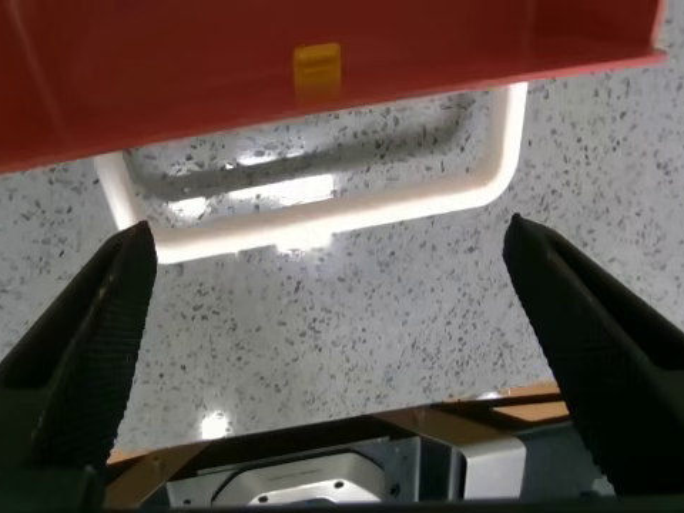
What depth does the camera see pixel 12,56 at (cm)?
13.6cm
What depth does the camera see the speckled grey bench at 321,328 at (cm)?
24.3cm
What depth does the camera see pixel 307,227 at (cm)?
17.2cm
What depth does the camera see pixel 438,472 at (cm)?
38.3cm
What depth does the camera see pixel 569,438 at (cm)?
38.8cm
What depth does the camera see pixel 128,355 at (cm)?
9.6cm
